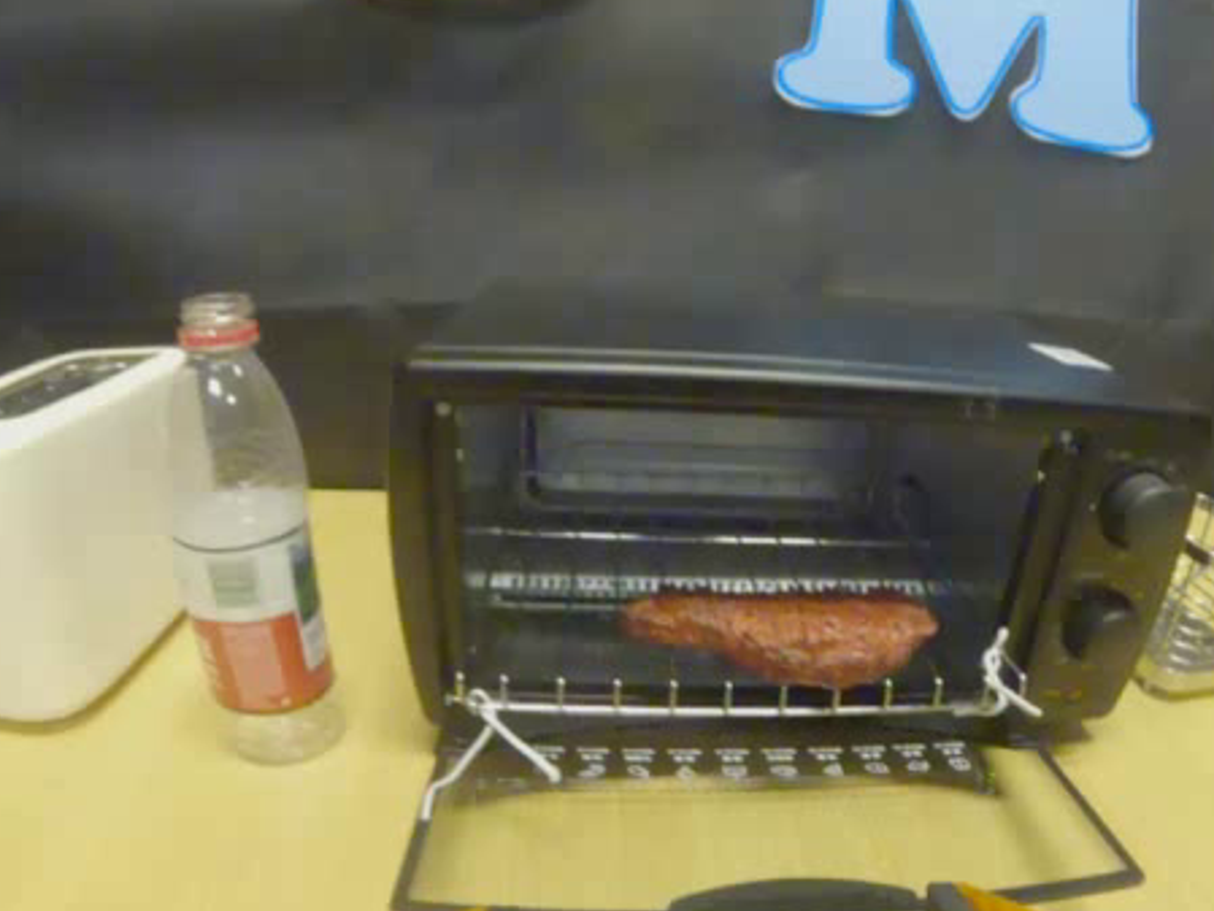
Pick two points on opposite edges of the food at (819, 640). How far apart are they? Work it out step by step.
True size ≈ 13.8 cm
Endpoints: (630, 635), (922, 643)
Apparent size = √((922 - 630)² + (643 - 635)²) = 292 px
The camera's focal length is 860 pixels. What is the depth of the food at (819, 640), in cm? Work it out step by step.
Distance from the camera = focal length · true size / apparent size = 860 · 13.8 / 292 = 40.6 cm
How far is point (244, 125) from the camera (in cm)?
55.2
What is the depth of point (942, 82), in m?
0.614
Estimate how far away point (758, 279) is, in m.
0.675
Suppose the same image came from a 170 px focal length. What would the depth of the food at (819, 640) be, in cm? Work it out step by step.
Distance from the camera = focal length · true size / apparent size = 170 · 13.8 / 292 = 8.0 cm
